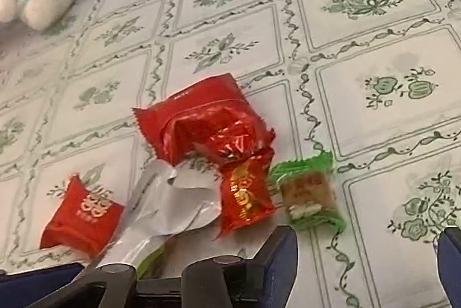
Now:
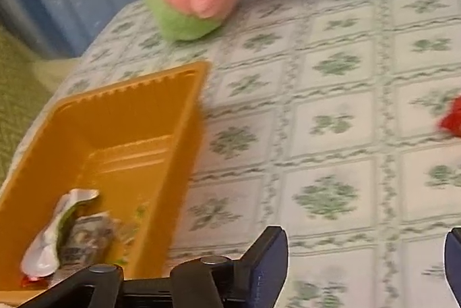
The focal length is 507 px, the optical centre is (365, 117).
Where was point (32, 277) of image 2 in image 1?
out of view
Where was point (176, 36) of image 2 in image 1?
out of view
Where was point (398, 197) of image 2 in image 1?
out of view
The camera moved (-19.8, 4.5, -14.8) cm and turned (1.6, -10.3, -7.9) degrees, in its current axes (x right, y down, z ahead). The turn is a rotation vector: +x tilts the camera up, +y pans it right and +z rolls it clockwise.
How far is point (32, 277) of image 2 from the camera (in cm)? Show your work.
In image 1: out of view, so can't triangulate
Depth by eye ≈ 36.7 cm
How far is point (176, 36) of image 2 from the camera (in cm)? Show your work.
In image 1: out of view, so can't triangulate
Depth by eye ≈ 64.3 cm
